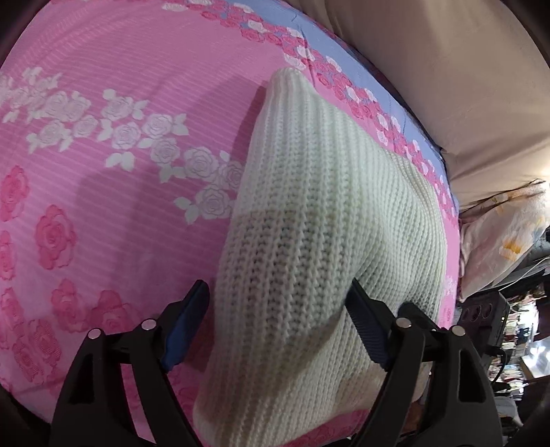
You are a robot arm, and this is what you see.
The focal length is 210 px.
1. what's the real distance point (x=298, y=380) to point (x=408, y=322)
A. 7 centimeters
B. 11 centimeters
A.
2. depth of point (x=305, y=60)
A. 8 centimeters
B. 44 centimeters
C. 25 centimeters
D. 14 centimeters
C.
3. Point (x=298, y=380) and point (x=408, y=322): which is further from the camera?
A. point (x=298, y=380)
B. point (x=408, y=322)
A.
